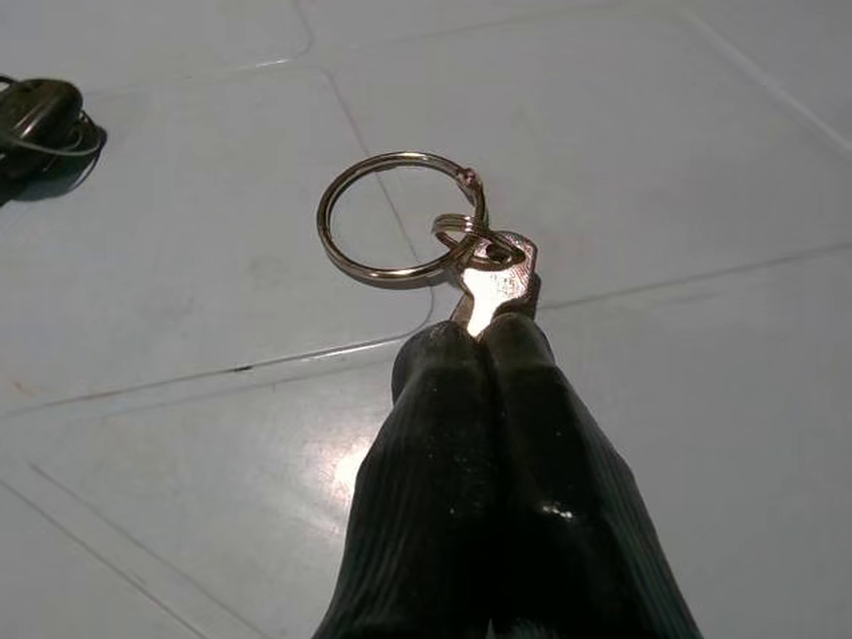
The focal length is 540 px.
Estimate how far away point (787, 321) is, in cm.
12.0
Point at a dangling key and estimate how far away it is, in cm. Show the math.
Pixel: (495, 292)
Edge pixels: (459, 280), (538, 289)
Size in the image = √((538 - 459)² + (289 - 280)²) = 80 px
Actual size ≈ 1.9 cm
Distance = focal length × actual size / size in the image = 540 × 1.9 / 80 = 12.8 cm
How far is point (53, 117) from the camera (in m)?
0.148
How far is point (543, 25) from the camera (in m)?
0.191
